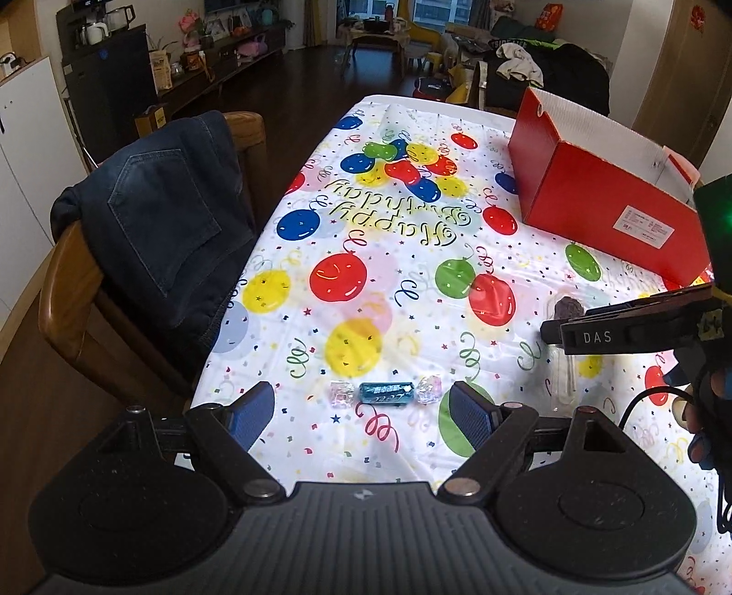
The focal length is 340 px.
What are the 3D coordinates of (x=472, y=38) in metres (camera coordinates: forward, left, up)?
(3.020, -1.317, 3.189)

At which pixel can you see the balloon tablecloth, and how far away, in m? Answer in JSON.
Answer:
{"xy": [375, 274], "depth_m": 0.278}

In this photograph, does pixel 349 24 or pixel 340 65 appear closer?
pixel 349 24

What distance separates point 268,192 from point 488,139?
1.271 ft

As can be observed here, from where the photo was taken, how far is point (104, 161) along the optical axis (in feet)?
0.97

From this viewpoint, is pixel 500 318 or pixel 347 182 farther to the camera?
pixel 347 182

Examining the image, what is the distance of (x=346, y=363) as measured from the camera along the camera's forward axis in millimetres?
230

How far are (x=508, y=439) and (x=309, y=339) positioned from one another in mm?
180

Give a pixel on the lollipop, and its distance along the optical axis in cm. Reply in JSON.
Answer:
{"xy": [567, 307], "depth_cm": 26.4}

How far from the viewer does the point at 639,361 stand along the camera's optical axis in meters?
0.24

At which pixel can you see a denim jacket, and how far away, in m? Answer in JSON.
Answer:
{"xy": [164, 219], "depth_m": 0.364}

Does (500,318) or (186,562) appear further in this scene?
(500,318)

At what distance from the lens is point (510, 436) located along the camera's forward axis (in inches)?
3.00

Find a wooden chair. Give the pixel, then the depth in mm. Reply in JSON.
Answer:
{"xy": [73, 293], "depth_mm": 255}

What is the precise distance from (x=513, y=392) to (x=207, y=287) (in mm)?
394

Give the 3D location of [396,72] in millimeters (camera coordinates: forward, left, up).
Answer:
(2922, -350, 2388)

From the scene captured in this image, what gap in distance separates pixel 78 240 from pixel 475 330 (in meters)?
0.40

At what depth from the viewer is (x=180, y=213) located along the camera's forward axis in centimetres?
38.9

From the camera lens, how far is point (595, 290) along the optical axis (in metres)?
0.28

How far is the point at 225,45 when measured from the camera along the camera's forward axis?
88.16 inches

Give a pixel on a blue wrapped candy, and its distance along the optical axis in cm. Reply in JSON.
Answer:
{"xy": [385, 392], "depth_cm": 20.7}

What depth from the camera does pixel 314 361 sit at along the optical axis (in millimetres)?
230
